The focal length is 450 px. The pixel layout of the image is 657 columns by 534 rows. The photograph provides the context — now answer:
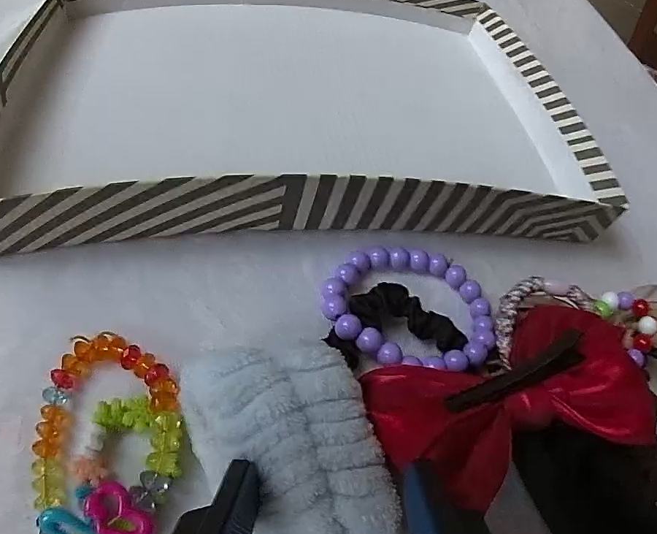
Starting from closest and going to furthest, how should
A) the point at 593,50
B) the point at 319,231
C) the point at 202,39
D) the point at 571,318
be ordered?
the point at 571,318 → the point at 319,231 → the point at 202,39 → the point at 593,50

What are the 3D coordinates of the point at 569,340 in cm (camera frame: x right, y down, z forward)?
(8.2, 2.2, 13.6)

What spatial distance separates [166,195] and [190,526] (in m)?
0.11

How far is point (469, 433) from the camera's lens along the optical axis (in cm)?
12.2

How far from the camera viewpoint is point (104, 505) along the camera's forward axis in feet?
0.36

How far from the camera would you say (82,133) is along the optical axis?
20.3cm

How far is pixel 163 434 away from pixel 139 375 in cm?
2.5

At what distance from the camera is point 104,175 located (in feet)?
0.62

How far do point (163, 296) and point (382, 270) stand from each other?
0.09 meters

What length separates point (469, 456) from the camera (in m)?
0.12

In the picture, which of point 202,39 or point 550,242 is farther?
point 202,39

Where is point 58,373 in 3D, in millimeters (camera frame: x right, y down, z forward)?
(-96, 33, 135)

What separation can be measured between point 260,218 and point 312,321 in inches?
1.83

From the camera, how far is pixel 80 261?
16.6 centimetres

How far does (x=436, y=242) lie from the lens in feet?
0.68

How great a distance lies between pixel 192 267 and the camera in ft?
0.57

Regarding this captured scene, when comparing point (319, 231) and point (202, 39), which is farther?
point (202, 39)

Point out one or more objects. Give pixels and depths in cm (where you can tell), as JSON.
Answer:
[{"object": "purple bead bracelet", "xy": [406, 313]}, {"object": "colourful bead bracelet", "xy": [100, 429]}, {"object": "red bow clip", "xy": [494, 415], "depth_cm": 12.6}, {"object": "pale blue fluffy scrunchie", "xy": [312, 459], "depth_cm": 11.3}, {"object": "striped shallow tray", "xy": [275, 210], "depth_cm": 17.5}]
